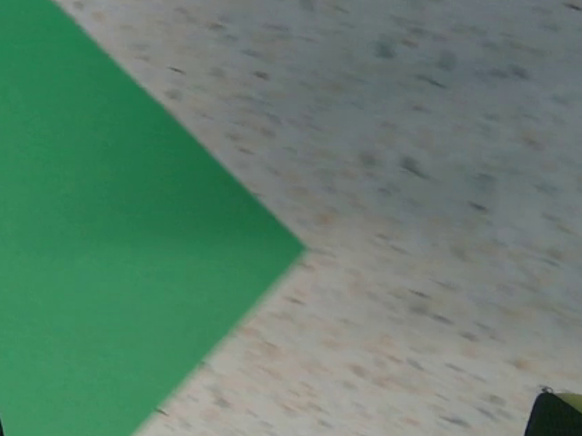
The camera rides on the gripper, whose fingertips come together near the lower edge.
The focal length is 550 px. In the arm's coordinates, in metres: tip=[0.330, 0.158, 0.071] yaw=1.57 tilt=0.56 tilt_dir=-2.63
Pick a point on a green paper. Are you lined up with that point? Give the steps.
Green paper: pixel (28, 242)
Spot straight below the gripper: (327, 349)
Error right in the image ≈ -0.100 m
Error up in the image ≈ 0.031 m
Image right, in the arm's axes = (cos(yaw), sin(yaw)) = (cos(1.57), sin(1.57)) = (0.001, 1.000)
Image up, in the arm's axes = (-sin(yaw), cos(yaw)) = (-1.000, 0.001)
Move = error right × image right + error up × image up = -0.100 × (0.001, 1.000) + 0.031 × (-1.000, 0.001) = (-0.031, -0.100) m
New position = tip + move = (0.330, 0.158) + (-0.031, -0.100) = (0.299, 0.058) m
Length of the move = √((-0.031)² + (-0.100)²) = 0.105 m
Lined up (within 0.02 m)? 0.105 ≥ 0.02, so no
